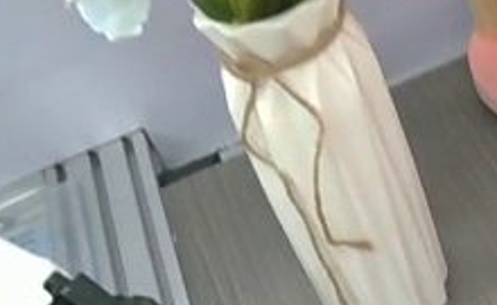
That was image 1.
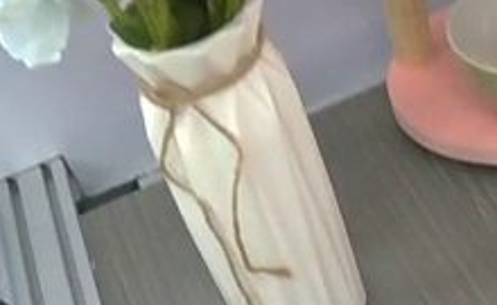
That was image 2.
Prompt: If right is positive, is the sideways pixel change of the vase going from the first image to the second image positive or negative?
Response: Negative.

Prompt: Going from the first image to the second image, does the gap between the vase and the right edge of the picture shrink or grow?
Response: Grow.

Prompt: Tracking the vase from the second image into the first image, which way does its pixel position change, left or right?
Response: Right.

